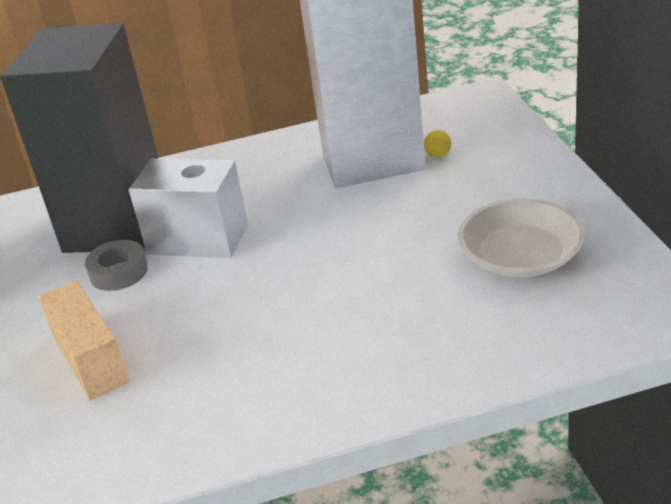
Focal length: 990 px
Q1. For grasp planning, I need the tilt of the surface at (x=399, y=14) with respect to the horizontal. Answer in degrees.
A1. 90°.

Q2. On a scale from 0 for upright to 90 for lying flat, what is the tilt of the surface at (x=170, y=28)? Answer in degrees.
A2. 0°.

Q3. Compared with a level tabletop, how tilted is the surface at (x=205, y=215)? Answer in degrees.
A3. 90°.

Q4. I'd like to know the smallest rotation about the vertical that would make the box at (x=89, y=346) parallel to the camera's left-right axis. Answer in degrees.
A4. 59°.

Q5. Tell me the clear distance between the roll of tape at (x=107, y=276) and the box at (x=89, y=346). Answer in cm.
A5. 4.5 cm.

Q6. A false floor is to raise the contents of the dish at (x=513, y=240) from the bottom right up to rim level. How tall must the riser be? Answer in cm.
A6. 1.8 cm.

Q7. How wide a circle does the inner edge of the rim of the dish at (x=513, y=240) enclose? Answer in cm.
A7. 10.4 cm.

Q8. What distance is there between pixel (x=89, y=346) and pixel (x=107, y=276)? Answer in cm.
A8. 14.3 cm.

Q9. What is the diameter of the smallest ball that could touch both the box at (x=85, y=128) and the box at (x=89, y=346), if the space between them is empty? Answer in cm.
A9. 10.8 cm.

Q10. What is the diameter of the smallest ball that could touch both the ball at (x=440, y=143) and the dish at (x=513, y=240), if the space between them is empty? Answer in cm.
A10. 12.6 cm.

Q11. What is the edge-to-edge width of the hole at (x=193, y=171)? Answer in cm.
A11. 2.4 cm.

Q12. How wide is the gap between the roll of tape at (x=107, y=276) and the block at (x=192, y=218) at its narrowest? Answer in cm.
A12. 0.7 cm.

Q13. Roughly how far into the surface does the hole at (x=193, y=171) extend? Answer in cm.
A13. 0.8 cm.

